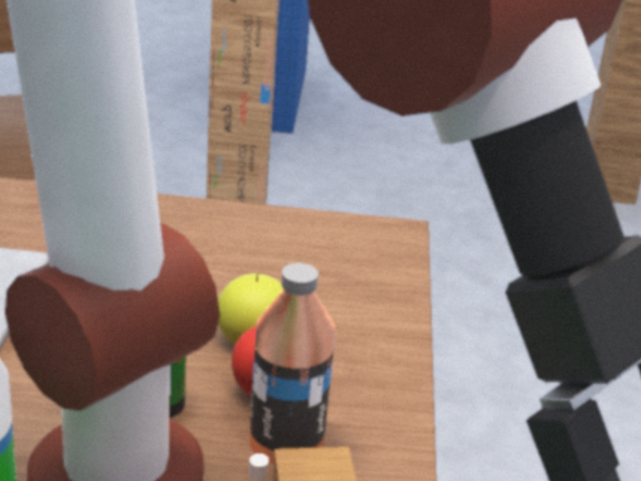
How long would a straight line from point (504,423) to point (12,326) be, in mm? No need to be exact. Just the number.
1762
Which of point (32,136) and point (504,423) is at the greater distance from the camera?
point (504,423)
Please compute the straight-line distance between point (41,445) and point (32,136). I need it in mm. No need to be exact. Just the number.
295
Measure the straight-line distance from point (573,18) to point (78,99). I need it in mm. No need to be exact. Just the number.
376
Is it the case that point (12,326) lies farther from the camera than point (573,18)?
yes
